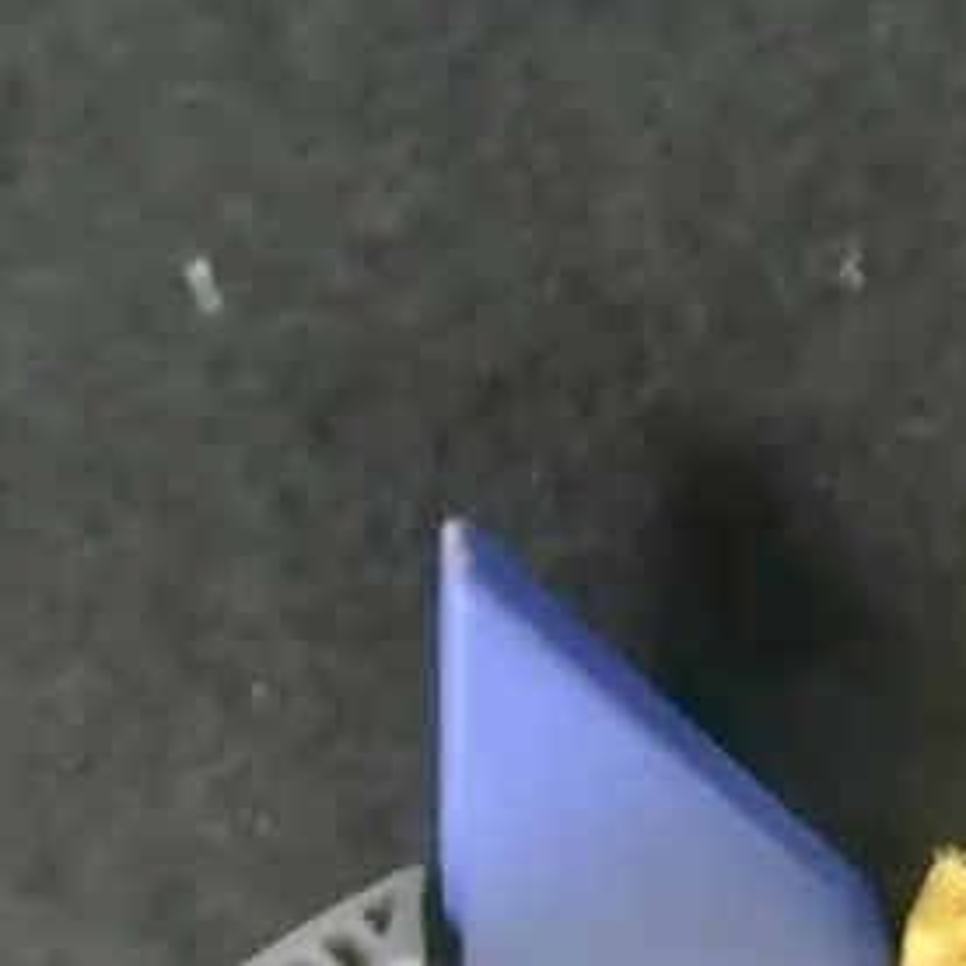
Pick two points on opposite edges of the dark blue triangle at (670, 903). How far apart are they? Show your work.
True size: about 3.7 cm
Edges: (432, 903), (876, 903)
Apparent size = 876 - 432 = 444 px
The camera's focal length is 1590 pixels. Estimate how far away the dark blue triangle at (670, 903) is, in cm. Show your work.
Distance = focal length * true size / apparent size = 1590 * 3.7 / 444 = 13.2 cm
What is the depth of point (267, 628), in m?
0.129
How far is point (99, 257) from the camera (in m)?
0.113
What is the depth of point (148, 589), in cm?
12.8
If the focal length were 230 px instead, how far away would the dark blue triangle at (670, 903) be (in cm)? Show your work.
Distance = focal length * true size / apparent size = 230 * 3.7 / 444 = 1.9 cm
